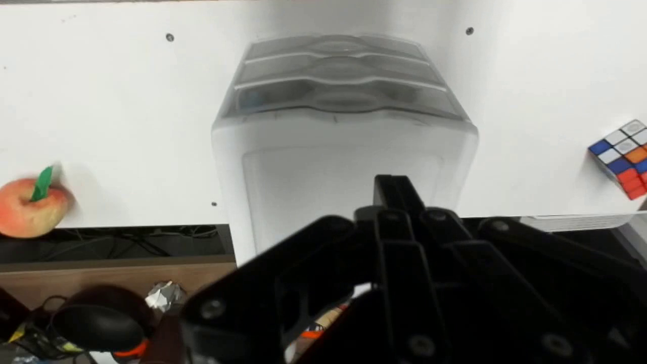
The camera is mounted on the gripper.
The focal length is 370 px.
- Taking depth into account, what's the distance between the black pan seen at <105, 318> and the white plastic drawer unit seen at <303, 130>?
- 70.0 cm
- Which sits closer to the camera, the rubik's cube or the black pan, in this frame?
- The rubik's cube
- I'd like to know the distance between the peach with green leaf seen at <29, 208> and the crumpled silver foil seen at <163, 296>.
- 33.9 cm
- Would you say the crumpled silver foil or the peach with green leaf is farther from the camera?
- The crumpled silver foil
